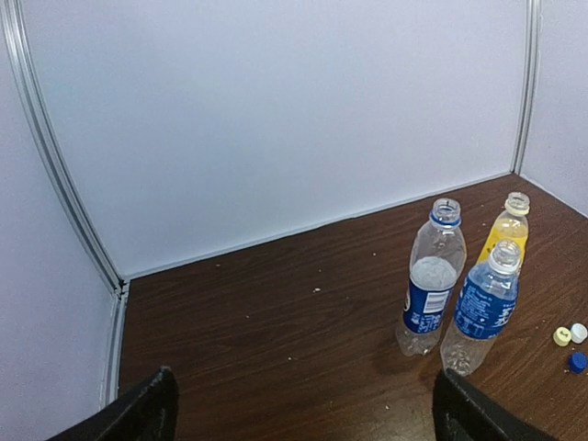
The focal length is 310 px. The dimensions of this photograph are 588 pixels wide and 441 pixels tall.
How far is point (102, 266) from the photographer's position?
1.854 feet

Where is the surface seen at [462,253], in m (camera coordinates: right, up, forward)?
(0.165, -0.024, 0.289)

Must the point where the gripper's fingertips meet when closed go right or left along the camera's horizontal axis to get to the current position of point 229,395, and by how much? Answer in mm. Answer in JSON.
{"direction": "left", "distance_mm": 100}

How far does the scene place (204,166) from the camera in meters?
0.559

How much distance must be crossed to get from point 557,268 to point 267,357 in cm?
57.1

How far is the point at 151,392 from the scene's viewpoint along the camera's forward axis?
0.076 meters

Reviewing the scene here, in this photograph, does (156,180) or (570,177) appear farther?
(570,177)

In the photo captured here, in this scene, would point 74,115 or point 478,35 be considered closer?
point 74,115

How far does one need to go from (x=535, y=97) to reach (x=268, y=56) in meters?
0.791

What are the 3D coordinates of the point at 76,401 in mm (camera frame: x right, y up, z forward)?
(-328, -250, 319)

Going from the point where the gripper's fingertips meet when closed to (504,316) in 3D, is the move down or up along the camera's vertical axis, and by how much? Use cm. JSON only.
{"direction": "down", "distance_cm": 3.6}

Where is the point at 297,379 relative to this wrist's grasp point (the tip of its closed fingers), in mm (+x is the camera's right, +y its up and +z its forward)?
(-8, -149, 292)

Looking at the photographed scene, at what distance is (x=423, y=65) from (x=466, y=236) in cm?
38.5

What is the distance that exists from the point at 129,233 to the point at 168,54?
0.361 m

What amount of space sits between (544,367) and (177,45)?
0.768 m

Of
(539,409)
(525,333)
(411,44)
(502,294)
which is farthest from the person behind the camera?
(411,44)

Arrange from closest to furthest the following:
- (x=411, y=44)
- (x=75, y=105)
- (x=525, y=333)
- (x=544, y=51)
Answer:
(x=525, y=333)
(x=75, y=105)
(x=411, y=44)
(x=544, y=51)

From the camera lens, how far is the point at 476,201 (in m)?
0.698

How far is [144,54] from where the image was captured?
42.0cm

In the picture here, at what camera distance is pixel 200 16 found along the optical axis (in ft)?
1.367

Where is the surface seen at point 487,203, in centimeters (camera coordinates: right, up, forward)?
(46.9, 6.8, 68.7)

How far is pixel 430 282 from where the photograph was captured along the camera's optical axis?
12.02 inches

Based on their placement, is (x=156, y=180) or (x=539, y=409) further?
(x=156, y=180)

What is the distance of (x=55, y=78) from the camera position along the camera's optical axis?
377mm

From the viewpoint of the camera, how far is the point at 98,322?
48.4 cm

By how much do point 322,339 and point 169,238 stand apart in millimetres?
381

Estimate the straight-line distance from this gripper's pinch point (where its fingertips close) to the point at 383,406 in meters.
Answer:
0.313
